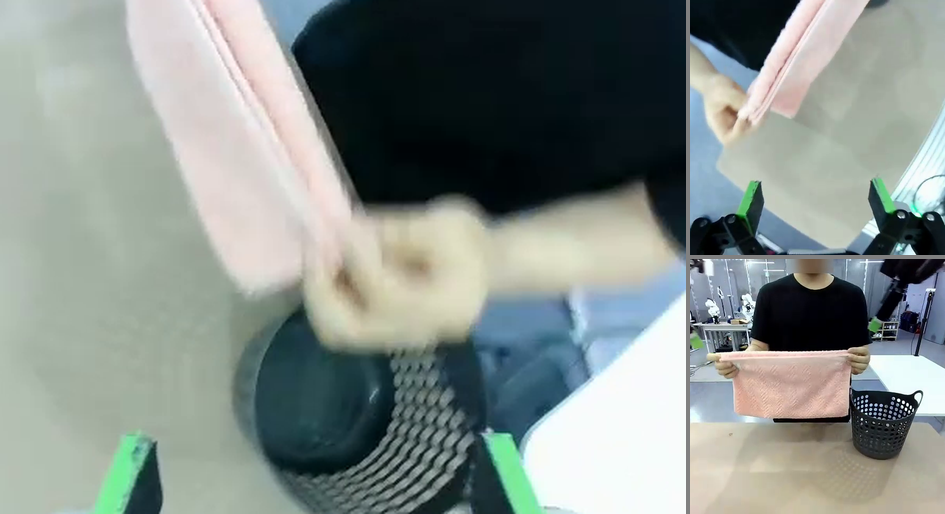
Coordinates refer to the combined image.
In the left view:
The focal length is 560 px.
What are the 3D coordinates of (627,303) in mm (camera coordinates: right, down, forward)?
(1253, 180, 2260)

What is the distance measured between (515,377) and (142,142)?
1.094m

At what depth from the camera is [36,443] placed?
0.534 metres

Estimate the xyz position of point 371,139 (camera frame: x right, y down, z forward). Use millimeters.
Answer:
(38, -152, 718)

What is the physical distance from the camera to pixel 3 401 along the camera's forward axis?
52.7 centimetres

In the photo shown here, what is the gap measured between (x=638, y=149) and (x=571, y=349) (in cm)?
170.8

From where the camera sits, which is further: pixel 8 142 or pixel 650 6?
pixel 8 142

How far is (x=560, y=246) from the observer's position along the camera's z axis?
1.619 ft

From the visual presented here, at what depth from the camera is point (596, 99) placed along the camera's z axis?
0.470 m

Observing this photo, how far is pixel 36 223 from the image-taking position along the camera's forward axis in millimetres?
573

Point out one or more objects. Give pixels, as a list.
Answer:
- towel (240, 151)

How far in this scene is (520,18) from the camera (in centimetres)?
47.4

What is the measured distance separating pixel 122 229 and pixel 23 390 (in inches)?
8.49

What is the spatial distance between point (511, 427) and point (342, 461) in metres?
0.842

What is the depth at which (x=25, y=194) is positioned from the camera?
0.572 meters

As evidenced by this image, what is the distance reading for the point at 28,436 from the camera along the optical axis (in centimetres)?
53.2

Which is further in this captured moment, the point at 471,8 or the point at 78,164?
the point at 78,164

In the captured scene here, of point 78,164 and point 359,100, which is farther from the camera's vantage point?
point 359,100
